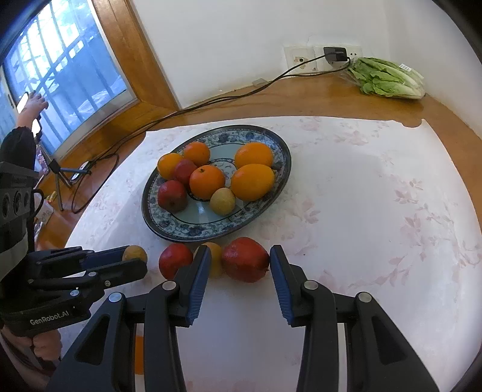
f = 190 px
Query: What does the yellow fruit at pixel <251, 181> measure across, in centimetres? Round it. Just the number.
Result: 4
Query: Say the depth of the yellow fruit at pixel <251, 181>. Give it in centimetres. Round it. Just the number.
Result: 15
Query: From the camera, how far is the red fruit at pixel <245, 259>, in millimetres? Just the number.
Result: 116
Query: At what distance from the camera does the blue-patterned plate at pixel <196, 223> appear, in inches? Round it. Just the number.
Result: 7
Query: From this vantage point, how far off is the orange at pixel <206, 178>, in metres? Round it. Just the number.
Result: 0.17
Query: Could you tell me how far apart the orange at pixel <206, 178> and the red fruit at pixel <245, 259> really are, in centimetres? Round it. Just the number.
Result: 9
